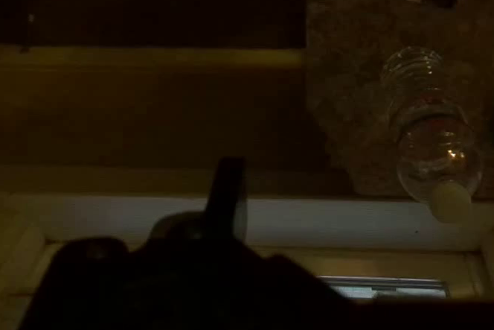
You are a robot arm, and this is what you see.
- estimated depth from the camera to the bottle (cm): 40.3
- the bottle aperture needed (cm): 5.5
